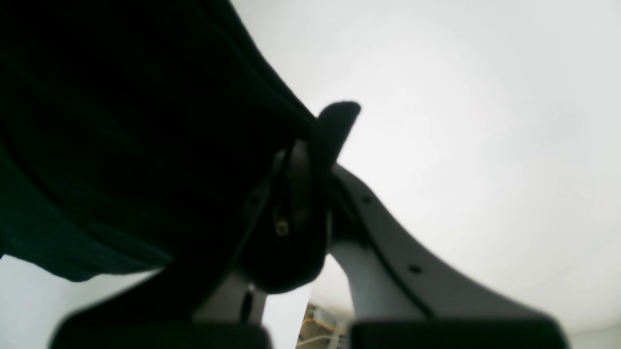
What's the range from the camera to the spot at pixel (460, 329) in inches?
1.5 in
Has the spot at pixel (462, 298) got more than 1 in of space between it and the camera? (yes/no)
Yes
What's the straight distance from the spot at pixel (460, 329) over to the spot at pixel (462, 298) in inches?
0.5 in
